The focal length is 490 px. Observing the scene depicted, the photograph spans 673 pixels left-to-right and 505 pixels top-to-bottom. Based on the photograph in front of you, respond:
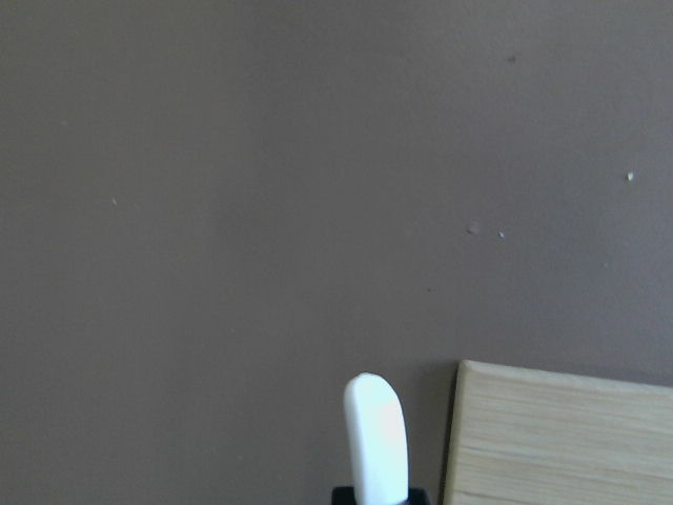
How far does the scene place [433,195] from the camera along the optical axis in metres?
0.269

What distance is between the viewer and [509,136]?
10.40 inches

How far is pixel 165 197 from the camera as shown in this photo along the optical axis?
286 millimetres

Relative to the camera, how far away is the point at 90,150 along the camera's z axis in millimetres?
291

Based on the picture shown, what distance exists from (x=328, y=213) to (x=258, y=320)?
74mm

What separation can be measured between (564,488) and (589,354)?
0.069 m

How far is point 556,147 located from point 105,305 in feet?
0.891

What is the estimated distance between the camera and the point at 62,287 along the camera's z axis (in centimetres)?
29.2

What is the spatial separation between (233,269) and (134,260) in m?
0.061

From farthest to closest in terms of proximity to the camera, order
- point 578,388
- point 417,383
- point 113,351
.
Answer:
point 113,351
point 417,383
point 578,388

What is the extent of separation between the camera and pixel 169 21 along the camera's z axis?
11.26 inches

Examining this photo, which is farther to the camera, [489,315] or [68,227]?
[68,227]

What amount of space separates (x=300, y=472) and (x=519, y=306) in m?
0.153

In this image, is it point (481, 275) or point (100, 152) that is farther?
point (100, 152)

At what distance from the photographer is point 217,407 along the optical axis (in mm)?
281

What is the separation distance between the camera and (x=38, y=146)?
0.295 m

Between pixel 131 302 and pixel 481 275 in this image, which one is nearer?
pixel 481 275

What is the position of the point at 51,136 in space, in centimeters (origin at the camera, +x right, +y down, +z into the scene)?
(-17.4, -6.9, 29.4)

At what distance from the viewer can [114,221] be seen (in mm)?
289

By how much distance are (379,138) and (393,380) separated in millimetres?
135

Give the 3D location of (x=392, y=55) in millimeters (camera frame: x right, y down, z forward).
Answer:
(31, -109, 272)

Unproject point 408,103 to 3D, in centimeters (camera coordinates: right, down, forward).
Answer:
(3.9, -8.2, 27.1)

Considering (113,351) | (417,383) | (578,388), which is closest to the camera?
(578,388)
